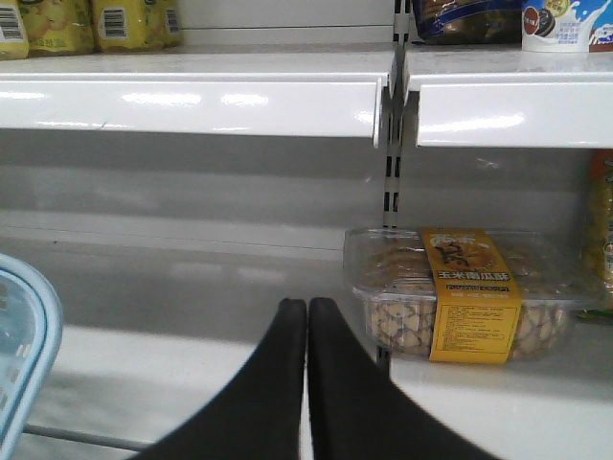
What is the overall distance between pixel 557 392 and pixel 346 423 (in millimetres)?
457

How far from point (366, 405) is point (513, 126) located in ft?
0.585

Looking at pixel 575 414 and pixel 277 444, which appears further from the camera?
pixel 575 414

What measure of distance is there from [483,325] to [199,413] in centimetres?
41.9

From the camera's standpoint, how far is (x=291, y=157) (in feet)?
2.121

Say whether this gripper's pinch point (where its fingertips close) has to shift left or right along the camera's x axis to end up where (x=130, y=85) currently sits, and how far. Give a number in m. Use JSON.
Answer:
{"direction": "left", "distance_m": 0.100}

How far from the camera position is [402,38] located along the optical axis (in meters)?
0.565

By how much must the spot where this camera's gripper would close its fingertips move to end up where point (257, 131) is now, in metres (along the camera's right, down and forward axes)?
(-0.026, -0.075, 0.139)

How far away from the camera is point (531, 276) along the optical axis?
459 mm

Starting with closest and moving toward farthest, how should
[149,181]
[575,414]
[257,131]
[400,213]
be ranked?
[257,131] → [575,414] → [400,213] → [149,181]

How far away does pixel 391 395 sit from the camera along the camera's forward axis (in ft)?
0.247

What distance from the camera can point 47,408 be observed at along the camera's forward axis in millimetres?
440

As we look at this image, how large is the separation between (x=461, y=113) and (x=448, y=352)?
0.315 m

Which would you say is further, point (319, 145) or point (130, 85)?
point (319, 145)

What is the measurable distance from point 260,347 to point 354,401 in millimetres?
25

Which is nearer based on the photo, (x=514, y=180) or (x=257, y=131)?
(x=257, y=131)

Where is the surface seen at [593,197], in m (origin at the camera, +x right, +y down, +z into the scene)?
(0.328, -0.018, 0.542)

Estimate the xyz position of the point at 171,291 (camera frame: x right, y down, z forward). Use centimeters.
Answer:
(-17.6, 10.4, 62.6)

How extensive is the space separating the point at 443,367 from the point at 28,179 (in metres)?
0.671

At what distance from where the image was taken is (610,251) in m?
0.523

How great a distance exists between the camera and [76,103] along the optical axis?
27.9cm

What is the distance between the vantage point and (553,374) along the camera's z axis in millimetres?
461

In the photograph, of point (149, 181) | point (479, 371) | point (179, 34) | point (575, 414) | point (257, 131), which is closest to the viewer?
point (257, 131)

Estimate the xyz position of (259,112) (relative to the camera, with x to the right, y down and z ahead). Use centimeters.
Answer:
(-2.5, -5.5, 25.9)

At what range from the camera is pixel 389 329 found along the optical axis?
0.475 m

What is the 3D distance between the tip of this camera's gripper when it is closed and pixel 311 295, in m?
0.494

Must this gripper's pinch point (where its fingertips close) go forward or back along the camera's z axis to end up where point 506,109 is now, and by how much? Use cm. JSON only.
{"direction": "forward", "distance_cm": 9.3}
